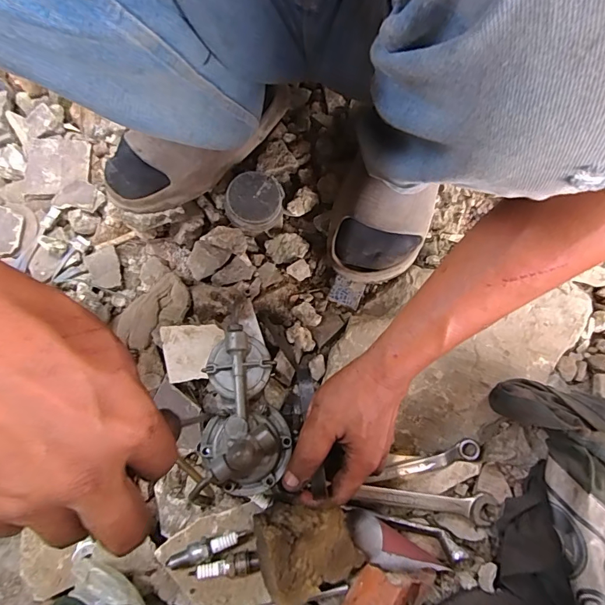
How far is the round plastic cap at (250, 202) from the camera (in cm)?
52.7
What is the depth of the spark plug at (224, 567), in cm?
39.5
